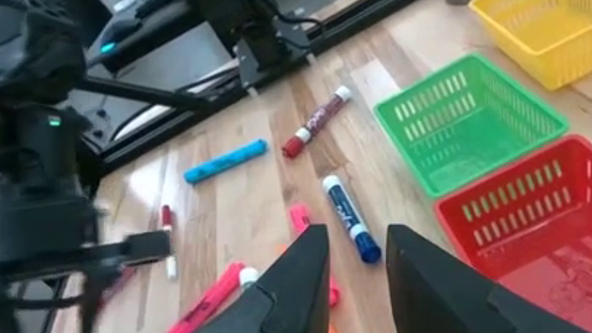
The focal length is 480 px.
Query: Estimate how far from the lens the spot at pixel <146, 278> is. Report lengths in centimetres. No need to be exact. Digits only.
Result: 55
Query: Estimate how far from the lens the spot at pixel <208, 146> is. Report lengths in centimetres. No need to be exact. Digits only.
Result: 71
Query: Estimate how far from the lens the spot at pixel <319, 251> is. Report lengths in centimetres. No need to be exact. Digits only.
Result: 9
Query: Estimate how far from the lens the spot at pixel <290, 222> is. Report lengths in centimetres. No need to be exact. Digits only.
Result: 49
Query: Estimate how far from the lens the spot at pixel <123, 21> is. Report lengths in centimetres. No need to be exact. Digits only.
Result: 125
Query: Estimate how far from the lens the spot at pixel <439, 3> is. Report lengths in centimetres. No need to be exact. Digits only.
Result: 68
